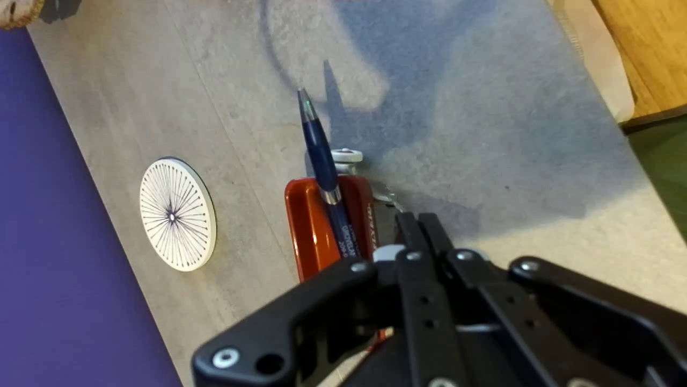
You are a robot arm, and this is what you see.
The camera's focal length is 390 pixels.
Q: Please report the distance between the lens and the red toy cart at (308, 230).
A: Roughly 223 mm.
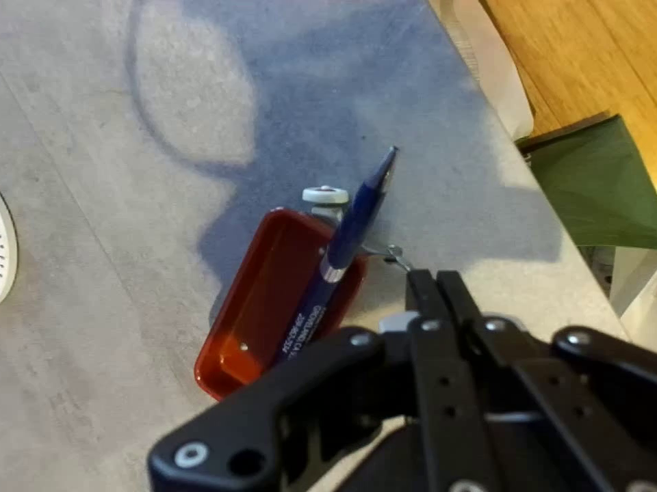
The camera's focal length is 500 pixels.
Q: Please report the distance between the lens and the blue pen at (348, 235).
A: Roughly 203 mm.
